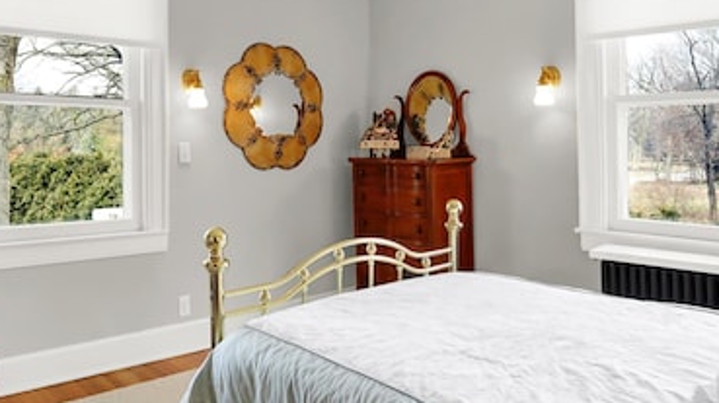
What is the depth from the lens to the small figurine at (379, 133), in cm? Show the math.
Edge pixels: (385, 108), (385, 157)
Actual size across the line of sight ≈ 34.1 cm
Apparent size = 157 - 108 = 49 px
Focal length ≈ 680 px
Depth = focal length * actual size / apparent size = 680 * 34.1 / 49 = 473.2 cm
